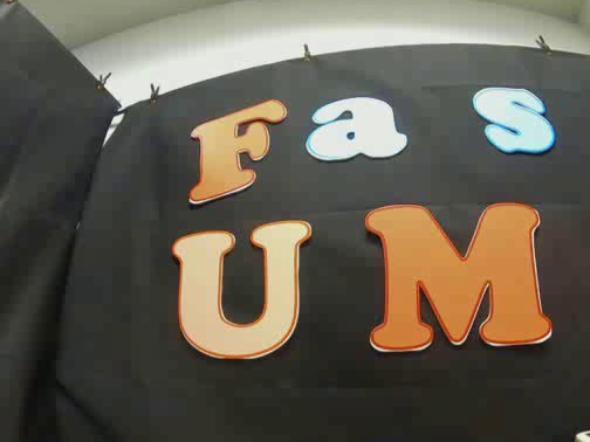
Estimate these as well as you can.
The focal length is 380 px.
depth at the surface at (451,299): 0.660 m
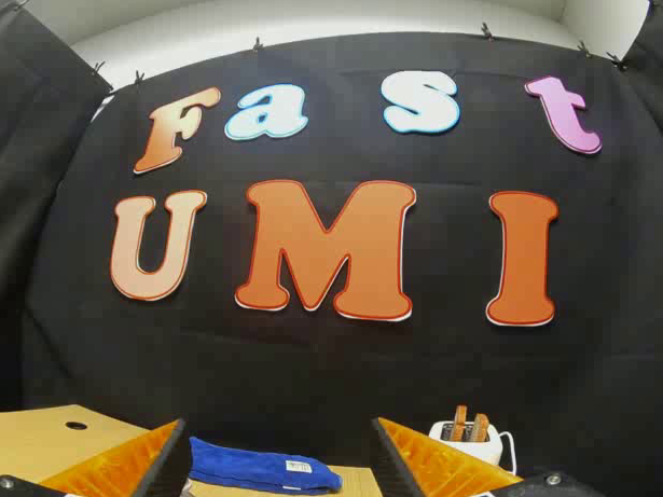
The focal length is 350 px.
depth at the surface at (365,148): 0.716 m
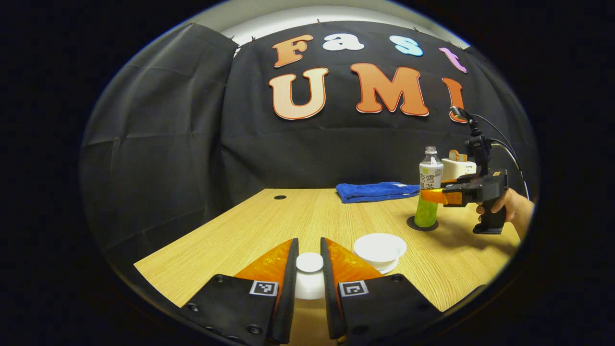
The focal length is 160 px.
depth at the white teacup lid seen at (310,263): 0.100 m
